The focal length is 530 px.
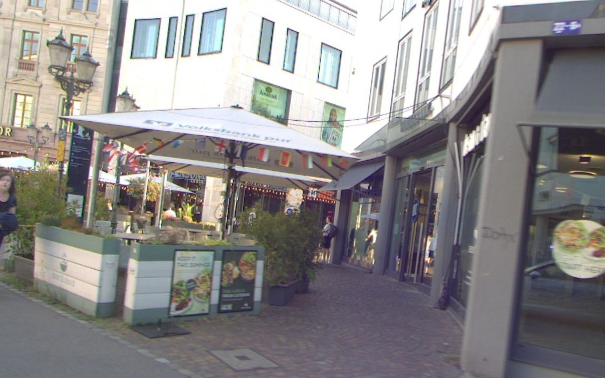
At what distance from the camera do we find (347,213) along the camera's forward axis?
2080 cm

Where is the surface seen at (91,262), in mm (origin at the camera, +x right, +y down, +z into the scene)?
(-2682, 919, 7040)

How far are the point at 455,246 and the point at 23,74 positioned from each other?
3534 cm

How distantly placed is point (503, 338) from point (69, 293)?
224 inches

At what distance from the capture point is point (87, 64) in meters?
12.1

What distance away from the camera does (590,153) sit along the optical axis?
689cm

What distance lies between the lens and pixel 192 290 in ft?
23.5

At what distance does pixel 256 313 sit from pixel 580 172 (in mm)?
5045

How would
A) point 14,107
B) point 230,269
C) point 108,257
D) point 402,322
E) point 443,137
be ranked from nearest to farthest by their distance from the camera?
point 108,257 < point 230,269 < point 402,322 < point 443,137 < point 14,107

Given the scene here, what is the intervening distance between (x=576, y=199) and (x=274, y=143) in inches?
708

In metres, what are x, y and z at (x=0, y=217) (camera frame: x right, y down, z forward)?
(-4.02, 0.38, 7.51)

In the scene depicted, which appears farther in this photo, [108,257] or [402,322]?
[402,322]

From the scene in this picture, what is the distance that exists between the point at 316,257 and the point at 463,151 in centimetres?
362

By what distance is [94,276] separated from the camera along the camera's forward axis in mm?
6951

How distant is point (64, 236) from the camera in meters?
7.60

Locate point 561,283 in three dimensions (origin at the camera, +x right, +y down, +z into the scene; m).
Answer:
(5.91, 2.06, 11.55)

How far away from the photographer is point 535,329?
10400 millimetres

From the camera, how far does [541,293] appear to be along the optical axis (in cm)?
1165

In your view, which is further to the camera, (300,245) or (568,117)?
(300,245)

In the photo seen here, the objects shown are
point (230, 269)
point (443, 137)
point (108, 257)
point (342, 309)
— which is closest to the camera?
point (108, 257)

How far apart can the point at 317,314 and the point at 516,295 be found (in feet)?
11.2

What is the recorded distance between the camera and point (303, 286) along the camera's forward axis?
34.2ft

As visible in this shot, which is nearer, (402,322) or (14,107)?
(402,322)
